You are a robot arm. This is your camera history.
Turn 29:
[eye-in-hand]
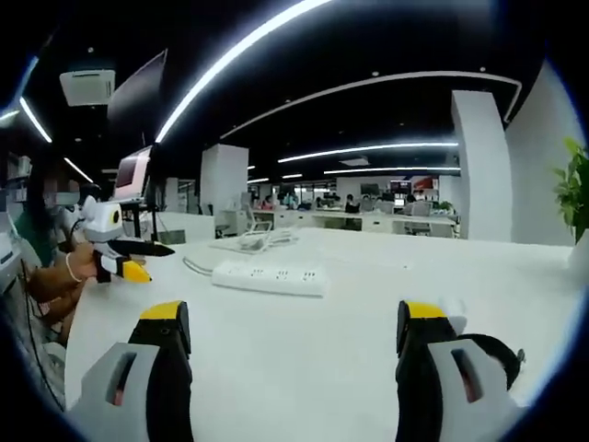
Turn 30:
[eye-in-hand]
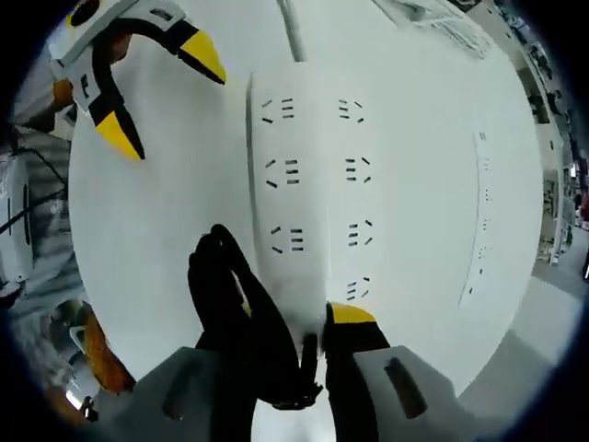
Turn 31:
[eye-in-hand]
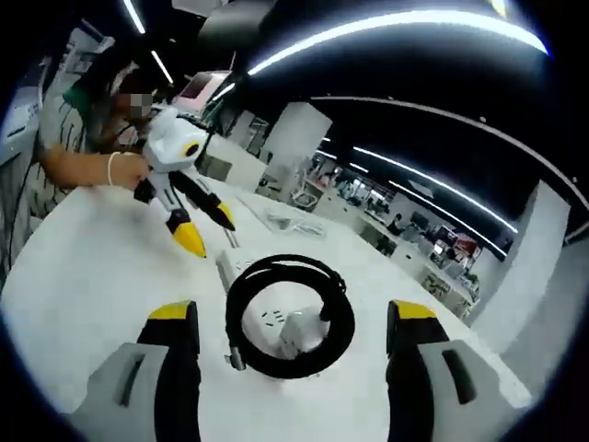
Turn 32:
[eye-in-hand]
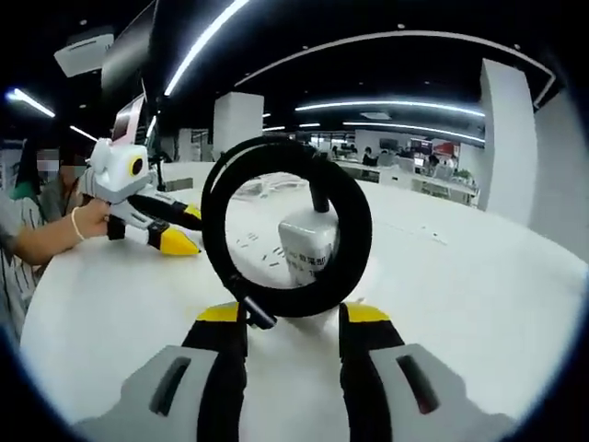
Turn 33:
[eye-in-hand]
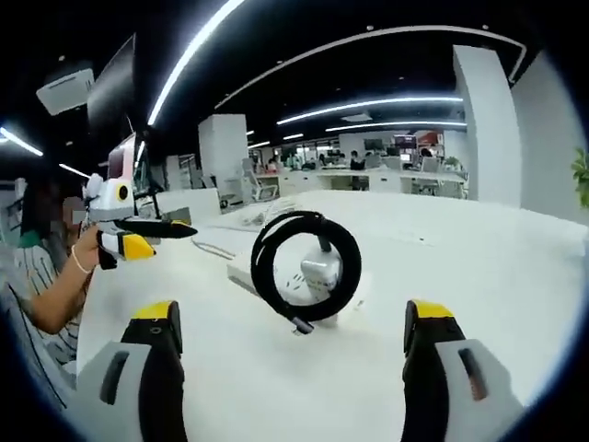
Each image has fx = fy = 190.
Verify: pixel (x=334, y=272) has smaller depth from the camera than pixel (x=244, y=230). Yes
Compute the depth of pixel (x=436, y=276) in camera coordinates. 0.8 ft
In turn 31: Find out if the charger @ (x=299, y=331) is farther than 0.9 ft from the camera No
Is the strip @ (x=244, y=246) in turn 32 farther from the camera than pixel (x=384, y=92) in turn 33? No
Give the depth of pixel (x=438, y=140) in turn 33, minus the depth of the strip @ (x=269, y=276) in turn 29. 11.4 ft
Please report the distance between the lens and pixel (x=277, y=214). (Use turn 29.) 11.2 ft
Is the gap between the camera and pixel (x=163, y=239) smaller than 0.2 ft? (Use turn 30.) No
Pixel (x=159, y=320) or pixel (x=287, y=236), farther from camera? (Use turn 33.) Pixel (x=287, y=236)
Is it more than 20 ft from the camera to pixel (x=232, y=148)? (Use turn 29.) No
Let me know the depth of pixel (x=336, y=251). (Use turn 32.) 0.3 ft
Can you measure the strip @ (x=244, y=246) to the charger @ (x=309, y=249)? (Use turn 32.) 0.4 ft
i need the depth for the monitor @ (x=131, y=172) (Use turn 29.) 2.3 ft
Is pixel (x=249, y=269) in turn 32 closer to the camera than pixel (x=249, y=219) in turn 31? Yes
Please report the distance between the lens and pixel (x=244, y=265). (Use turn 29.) 1.2 ft
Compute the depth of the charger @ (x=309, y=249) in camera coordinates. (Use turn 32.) 0.3 ft
